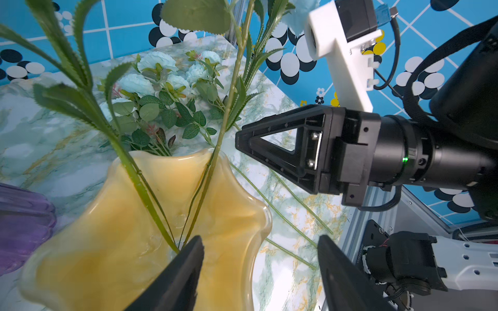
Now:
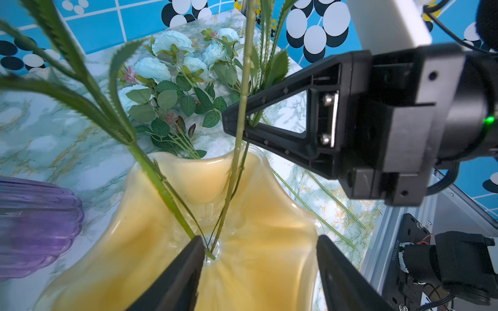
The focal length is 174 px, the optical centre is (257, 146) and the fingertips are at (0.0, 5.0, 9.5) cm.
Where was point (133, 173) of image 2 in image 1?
[113, 167]
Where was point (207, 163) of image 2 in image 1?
[178, 159]
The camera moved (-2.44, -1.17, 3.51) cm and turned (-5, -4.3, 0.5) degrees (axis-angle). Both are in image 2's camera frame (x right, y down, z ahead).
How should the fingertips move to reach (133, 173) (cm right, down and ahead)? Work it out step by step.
Same point in image 1: (113, 167)
Lens distortion: small
With the camera's turn undone = (113, 167) rotated by (5, 4.3, -0.5) degrees = (135, 152)
Parallax in y = 152 - 173 = -21 px
Pixels from centre = 152 - 146 = 6 px
Depth = (focal length · move down - pixels from centre · move ahead) / parallax = (174 · (-1.17) - 6 · 3.51) / (-21) = (-203.58 - 21.06) / (-21) = -224.64 / (-21) = 10.7 cm
Right of the camera = (x - centre x) · depth / focal length = (133 - 257) · 10.7 / 174 = -7.6 cm
Down from the camera = (y - centre y) · depth / focal length = (173 - 146) · 10.7 / 174 = 1.7 cm
Offset = (right, down, depth) - fingertips = (-7.6, 1.7, 10.7) - (0.0, 5.0, 9.5) = (-7.6, -3.3, 1.2) cm
Between the fingers? no
